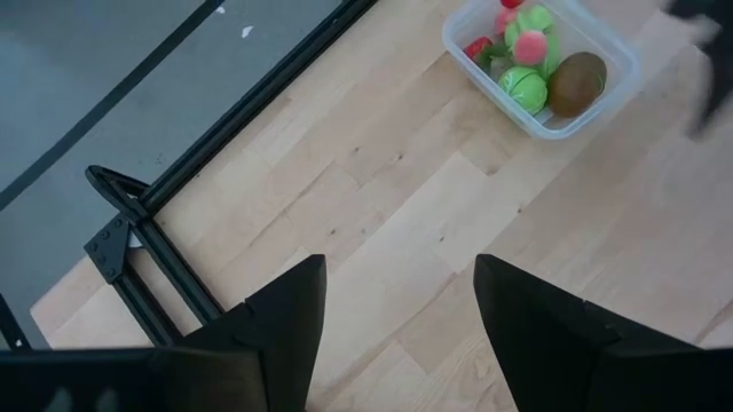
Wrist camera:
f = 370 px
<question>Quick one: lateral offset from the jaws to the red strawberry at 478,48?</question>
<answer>right by 0.106 meters</answer>
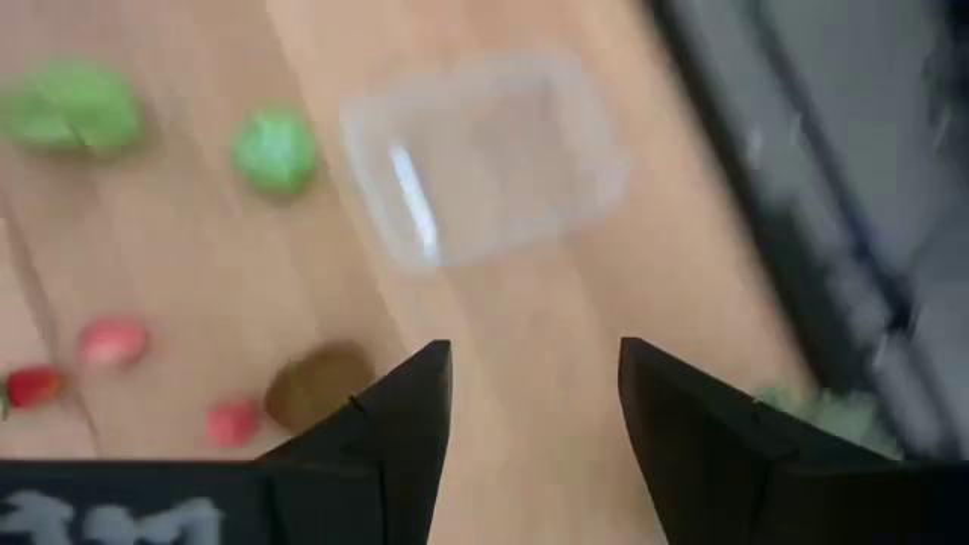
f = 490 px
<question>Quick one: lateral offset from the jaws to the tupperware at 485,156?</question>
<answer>left by 0.013 meters</answer>
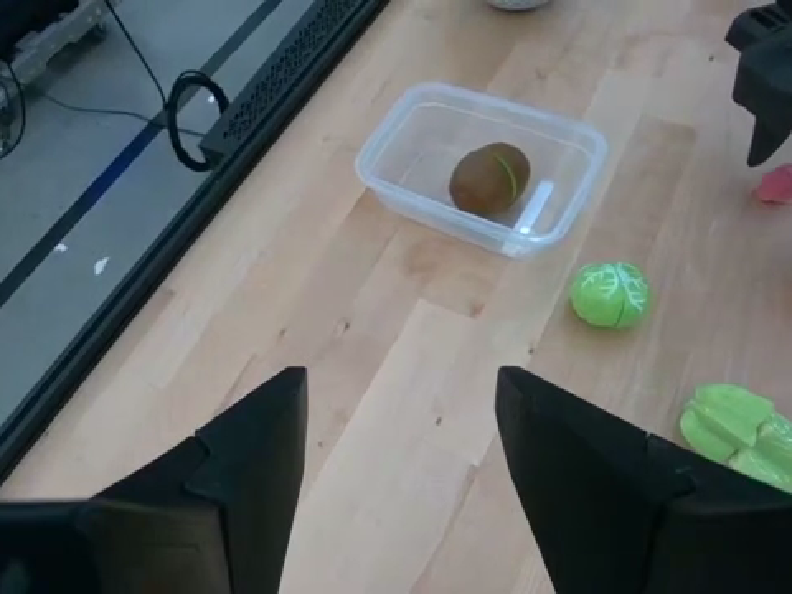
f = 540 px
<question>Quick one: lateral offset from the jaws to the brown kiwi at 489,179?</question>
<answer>right by 0.089 meters</answer>
